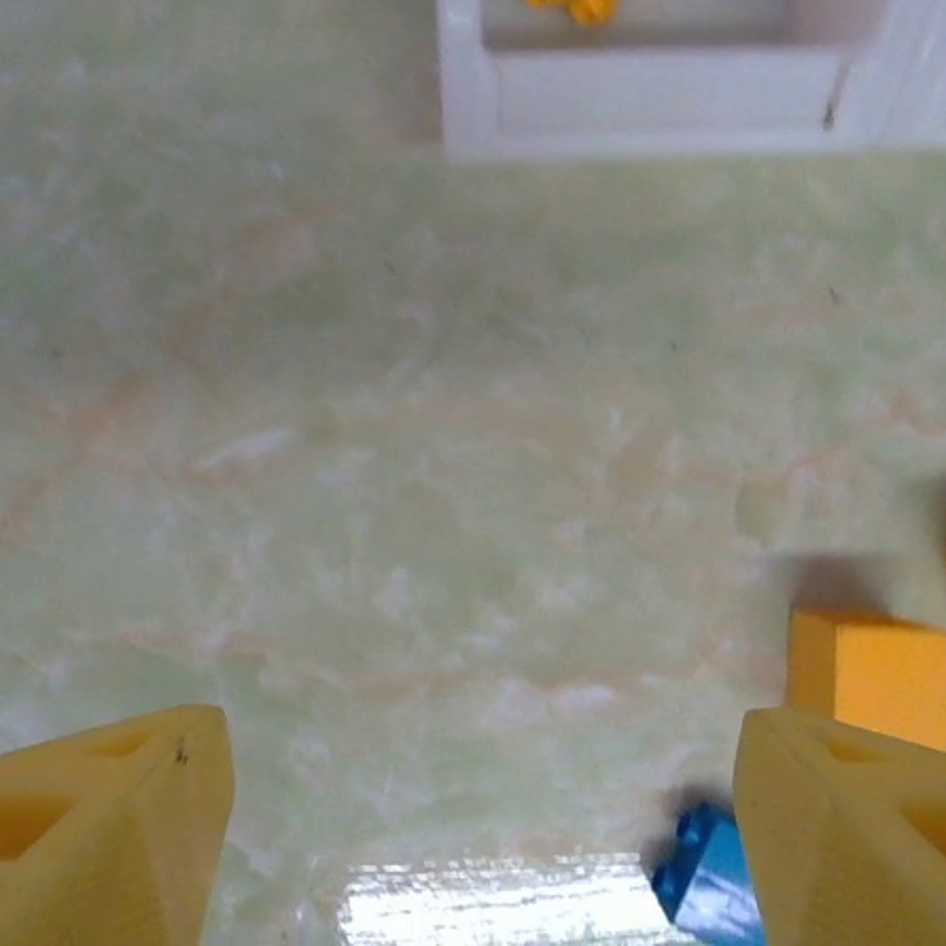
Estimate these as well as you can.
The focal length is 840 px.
In OpenGL-style texture coordinates with v = 0 at the bottom of the image, which has the smaller v, the loose blue brick at (713, 877) or the loose yellow brick at (872, 677)?
the loose blue brick
Scanning the image like a line of Arabic text, which would you come to first, the loose blue brick at (713, 877) or the loose yellow brick at (872, 677)?
the loose yellow brick
The loose blue brick at (713, 877) would end up on which side, left or right, if the picture were turned through 360°?
right
